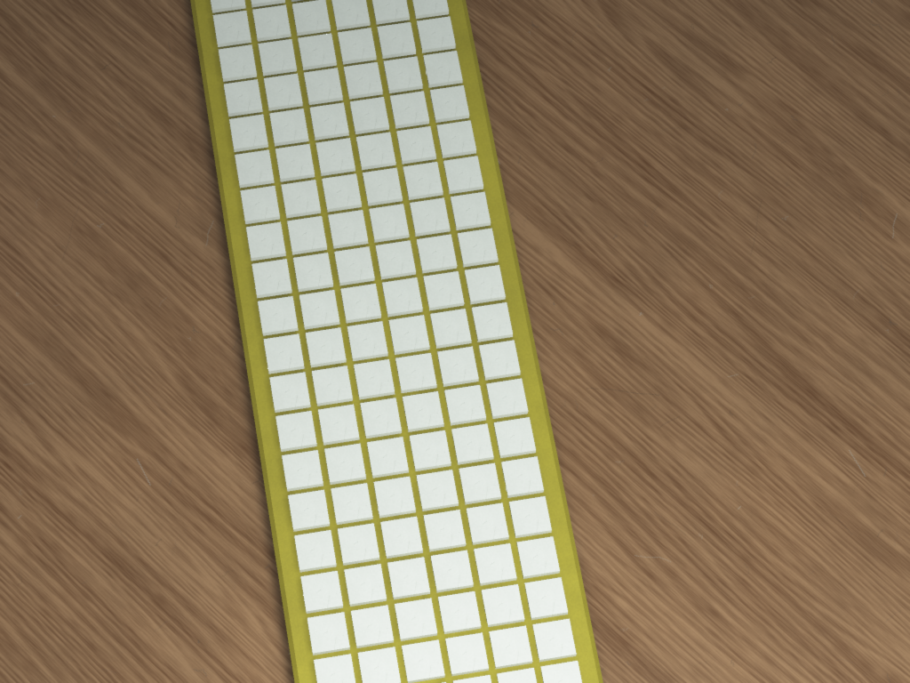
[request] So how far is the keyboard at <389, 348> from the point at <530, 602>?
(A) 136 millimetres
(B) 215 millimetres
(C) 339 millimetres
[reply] A
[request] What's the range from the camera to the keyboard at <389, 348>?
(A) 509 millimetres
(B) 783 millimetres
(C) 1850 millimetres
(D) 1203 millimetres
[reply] D
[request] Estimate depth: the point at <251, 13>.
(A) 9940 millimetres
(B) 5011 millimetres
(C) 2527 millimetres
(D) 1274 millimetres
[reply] D
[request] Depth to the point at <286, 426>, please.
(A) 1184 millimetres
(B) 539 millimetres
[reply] A
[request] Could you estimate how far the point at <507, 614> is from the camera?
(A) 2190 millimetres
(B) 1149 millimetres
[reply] B
